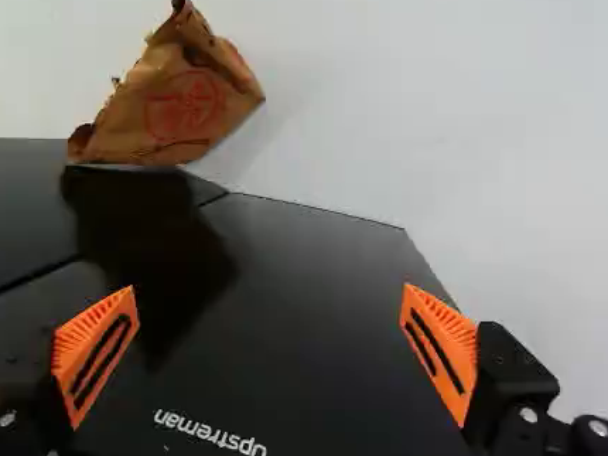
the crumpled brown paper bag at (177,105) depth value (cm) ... 70
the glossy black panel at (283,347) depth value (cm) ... 29
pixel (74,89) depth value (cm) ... 93
